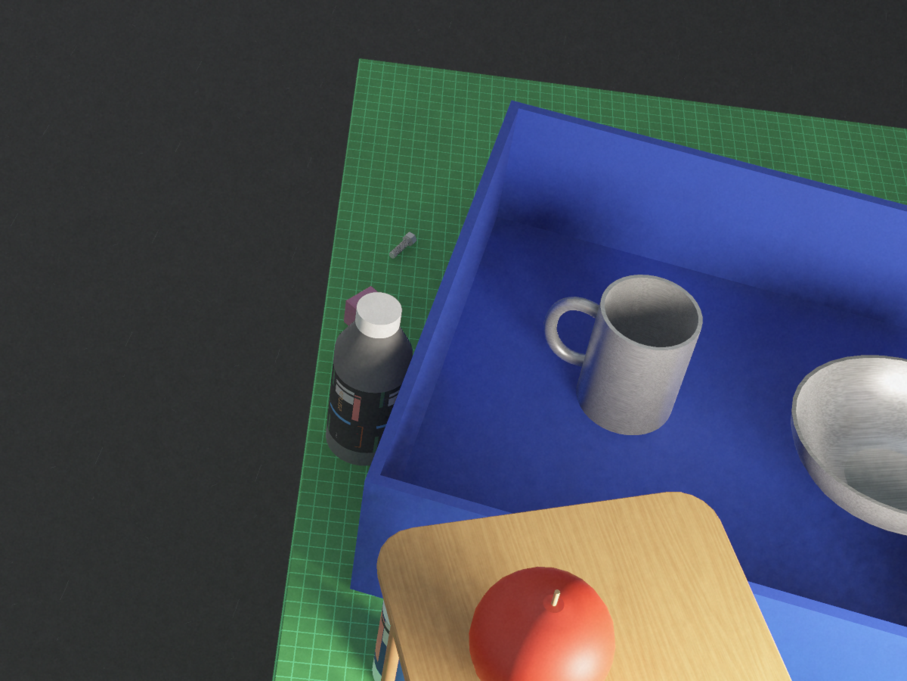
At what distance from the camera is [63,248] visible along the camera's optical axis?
2.352 meters

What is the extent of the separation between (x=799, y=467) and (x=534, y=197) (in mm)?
311

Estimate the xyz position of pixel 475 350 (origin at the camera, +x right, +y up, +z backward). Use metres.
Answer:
(0.017, -0.008, -1.181)

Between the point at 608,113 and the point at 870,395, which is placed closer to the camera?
the point at 870,395

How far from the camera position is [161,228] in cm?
240.8

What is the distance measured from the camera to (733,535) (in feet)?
3.583

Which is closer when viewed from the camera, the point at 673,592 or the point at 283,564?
the point at 673,592

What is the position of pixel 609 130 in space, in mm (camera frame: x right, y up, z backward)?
(123, 165, -1198)

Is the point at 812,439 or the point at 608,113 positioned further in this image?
the point at 608,113

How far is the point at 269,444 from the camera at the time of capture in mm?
2147

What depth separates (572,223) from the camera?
1272mm

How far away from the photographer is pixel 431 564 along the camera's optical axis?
2.650 feet

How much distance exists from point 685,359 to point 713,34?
1.983 m

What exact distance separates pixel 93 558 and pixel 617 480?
1.068m

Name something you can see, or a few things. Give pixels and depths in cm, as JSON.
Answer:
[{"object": "mug", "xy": [623, 366], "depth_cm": 109.3}, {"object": "bottle", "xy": [366, 378], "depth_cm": 102.6}]

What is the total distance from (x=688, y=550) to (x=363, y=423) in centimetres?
30.1

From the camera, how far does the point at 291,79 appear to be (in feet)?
8.861

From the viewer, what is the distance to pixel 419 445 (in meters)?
1.111
